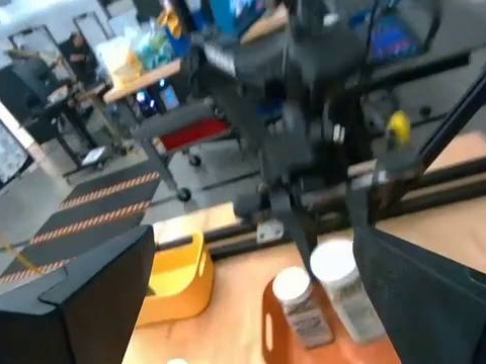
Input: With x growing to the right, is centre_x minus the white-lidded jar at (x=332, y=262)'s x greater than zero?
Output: no
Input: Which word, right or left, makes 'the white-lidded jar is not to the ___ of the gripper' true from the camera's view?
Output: left
